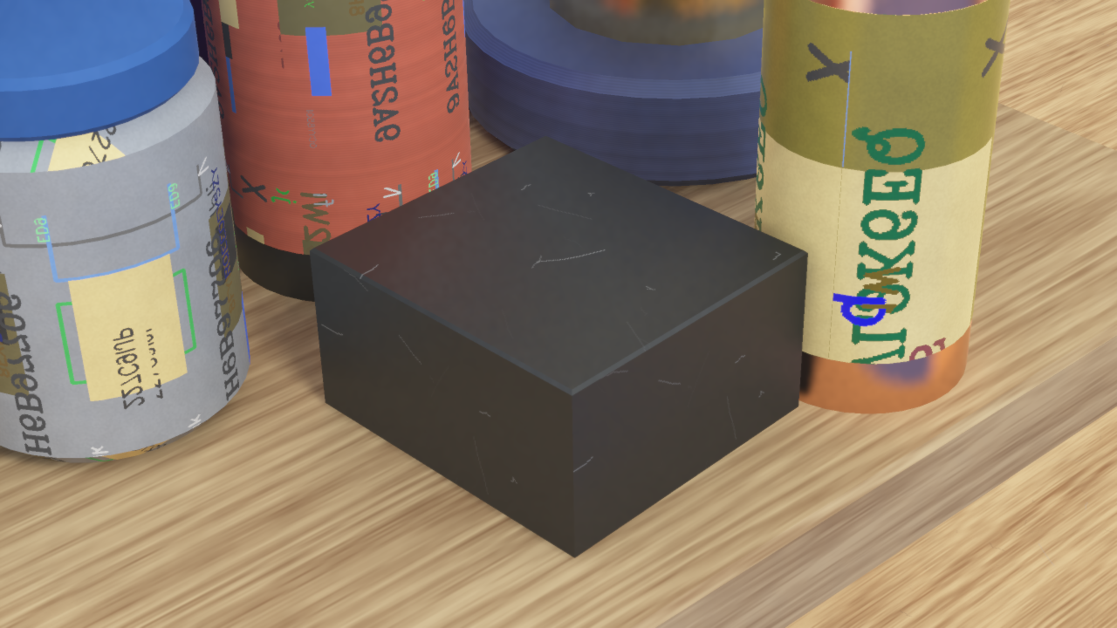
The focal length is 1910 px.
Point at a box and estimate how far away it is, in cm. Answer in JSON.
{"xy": [560, 337], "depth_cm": 42.0}
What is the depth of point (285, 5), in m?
0.473
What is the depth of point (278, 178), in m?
0.502
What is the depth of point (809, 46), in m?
0.427
